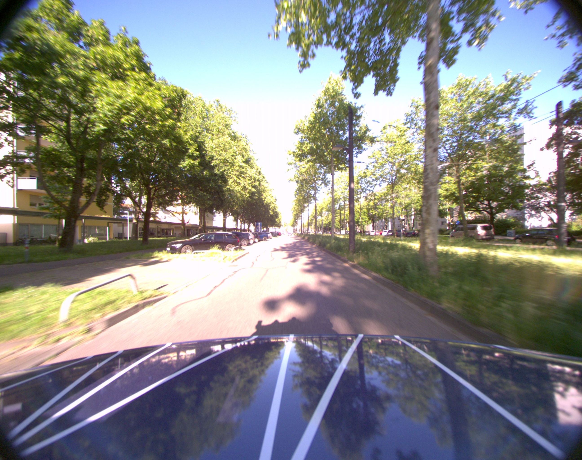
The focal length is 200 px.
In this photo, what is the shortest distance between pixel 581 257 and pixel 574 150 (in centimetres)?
1295

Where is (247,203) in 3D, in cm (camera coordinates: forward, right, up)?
(3918, -858, 547)

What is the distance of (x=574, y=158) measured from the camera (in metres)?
16.5

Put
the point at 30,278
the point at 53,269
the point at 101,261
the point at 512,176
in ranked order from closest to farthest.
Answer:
the point at 30,278 < the point at 53,269 < the point at 101,261 < the point at 512,176

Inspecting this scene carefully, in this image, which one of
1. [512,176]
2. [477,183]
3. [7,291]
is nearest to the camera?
[7,291]

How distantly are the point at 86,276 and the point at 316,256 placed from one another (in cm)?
1047

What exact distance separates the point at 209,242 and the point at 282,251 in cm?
567

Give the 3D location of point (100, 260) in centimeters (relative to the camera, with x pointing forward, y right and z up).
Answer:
(1034, -972, -141)

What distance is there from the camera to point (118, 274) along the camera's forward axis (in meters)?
7.55

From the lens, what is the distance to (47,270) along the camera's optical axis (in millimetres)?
7720

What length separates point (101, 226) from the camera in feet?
103

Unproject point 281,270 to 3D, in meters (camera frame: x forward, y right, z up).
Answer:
(8.62, -0.47, -1.63)

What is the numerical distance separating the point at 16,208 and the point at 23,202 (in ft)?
2.97

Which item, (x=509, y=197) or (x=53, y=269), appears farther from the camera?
(x=509, y=197)

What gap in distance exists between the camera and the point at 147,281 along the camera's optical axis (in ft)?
22.1

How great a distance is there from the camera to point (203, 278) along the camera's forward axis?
764 centimetres

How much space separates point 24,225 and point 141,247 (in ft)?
60.7

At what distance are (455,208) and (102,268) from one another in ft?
178

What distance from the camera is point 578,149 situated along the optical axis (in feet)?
51.2

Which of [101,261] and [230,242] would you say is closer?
[101,261]

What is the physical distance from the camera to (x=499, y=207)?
24012mm

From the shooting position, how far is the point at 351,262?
9.23 m
